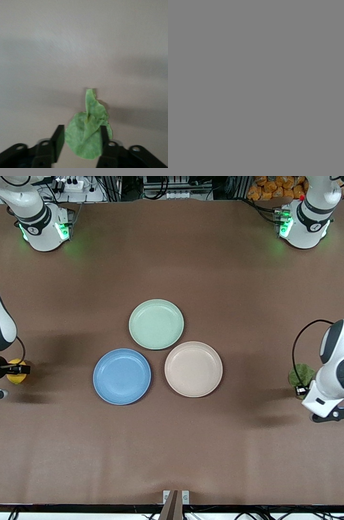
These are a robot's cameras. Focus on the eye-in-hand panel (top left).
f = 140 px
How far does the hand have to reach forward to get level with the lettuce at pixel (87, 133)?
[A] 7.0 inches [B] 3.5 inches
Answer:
B
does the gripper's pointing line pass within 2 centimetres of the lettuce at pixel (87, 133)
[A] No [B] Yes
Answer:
A
